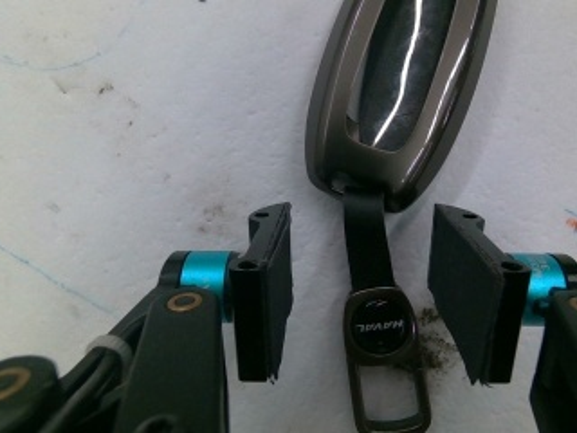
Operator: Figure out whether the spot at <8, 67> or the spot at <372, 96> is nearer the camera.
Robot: the spot at <372, 96>
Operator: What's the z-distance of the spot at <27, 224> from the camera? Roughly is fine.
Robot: 134 millimetres
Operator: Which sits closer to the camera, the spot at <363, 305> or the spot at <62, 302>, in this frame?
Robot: the spot at <363, 305>
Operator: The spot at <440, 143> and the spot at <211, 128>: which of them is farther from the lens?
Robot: the spot at <211, 128>
